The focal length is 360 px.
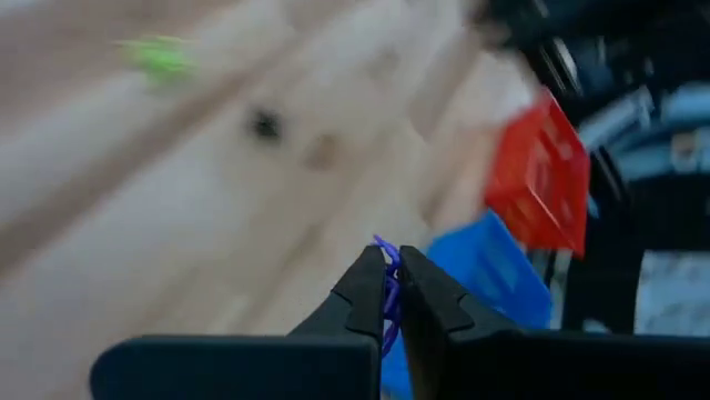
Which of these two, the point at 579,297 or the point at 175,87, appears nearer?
the point at 175,87

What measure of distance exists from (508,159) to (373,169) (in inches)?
7.08

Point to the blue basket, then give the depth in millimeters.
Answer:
(485, 261), 309 millimeters

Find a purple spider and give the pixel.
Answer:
(388, 291)

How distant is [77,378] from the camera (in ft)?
0.50

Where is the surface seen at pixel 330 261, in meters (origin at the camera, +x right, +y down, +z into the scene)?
(-0.018, 0.040, 0.243)

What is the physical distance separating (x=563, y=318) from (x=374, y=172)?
241.6cm

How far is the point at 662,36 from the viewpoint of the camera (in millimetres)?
169

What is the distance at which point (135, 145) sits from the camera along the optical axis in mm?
182

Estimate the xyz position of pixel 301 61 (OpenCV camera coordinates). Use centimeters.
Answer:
(-4.1, -10.2, 25.9)

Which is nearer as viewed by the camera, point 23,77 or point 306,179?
point 23,77

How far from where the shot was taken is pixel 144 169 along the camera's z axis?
0.18 meters

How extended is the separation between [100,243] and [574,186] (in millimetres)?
463

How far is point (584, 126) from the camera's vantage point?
0.54 metres

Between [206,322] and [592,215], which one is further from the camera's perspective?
[592,215]

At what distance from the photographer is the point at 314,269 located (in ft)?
0.77

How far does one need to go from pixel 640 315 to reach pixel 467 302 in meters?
2.33

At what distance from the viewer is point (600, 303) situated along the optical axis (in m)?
2.11

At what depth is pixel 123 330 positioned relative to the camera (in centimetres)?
16.5
